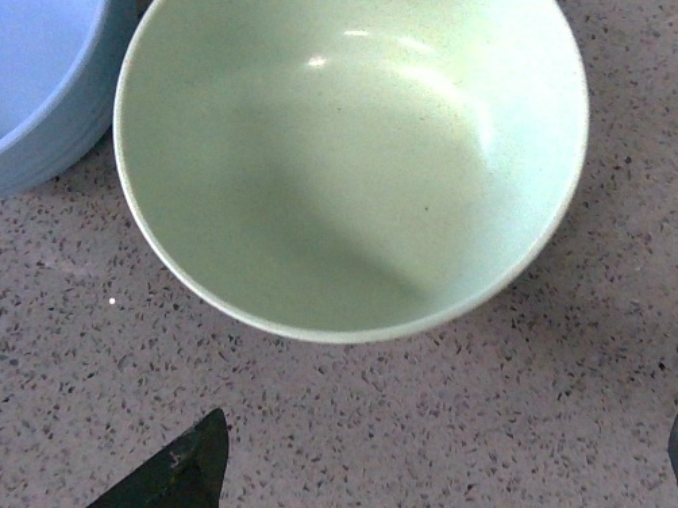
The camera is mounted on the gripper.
> left or right for the blue bowl at 45,37
Tell me briefly.
Hmm, left.
> From the jaws, how far left or right is the green bowl at 351,147? Tell me briefly.
Around 2.4 cm left.
> What advance is still needed to bring the fingertips level with the blue bowl at 45,37? Tell me briefly.
Around 16.8 cm to go.
